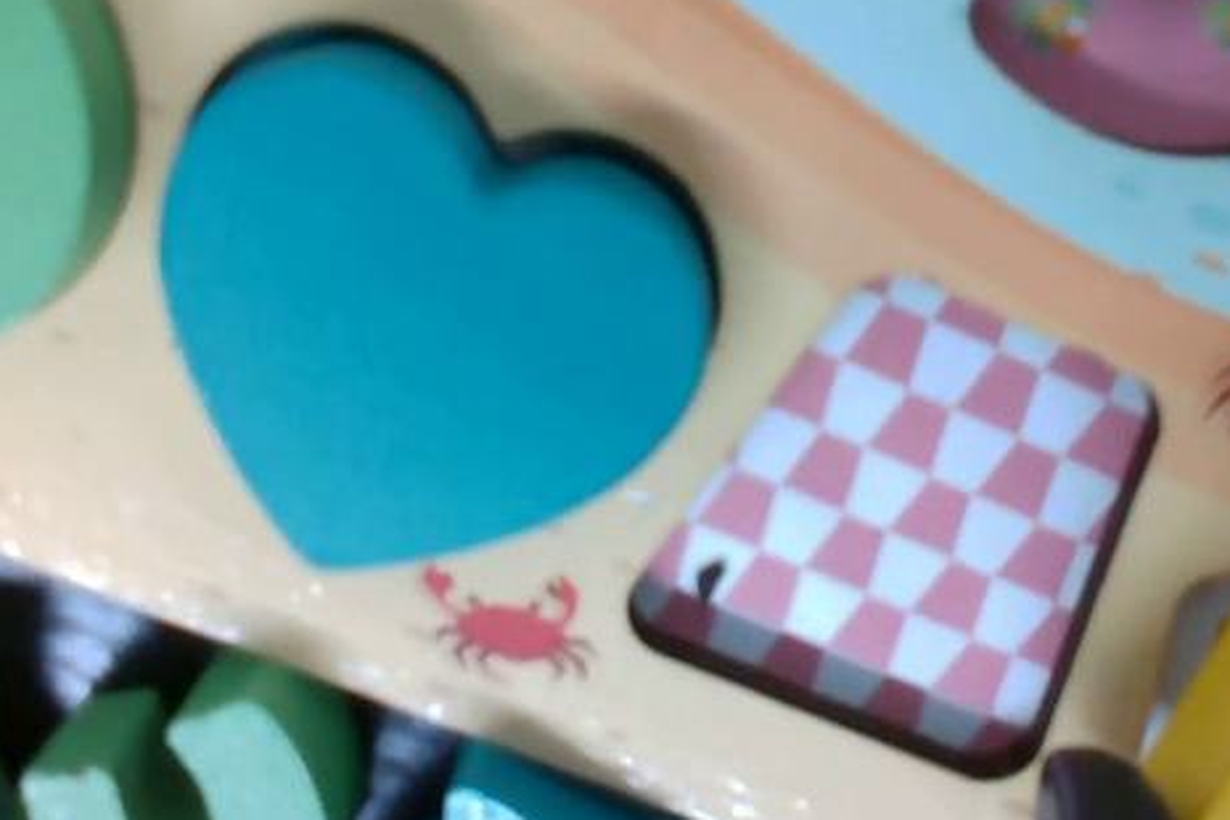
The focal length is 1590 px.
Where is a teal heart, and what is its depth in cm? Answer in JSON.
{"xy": [424, 329], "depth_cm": 10.7}
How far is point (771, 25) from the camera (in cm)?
10.6
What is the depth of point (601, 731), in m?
0.13
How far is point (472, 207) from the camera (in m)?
0.10
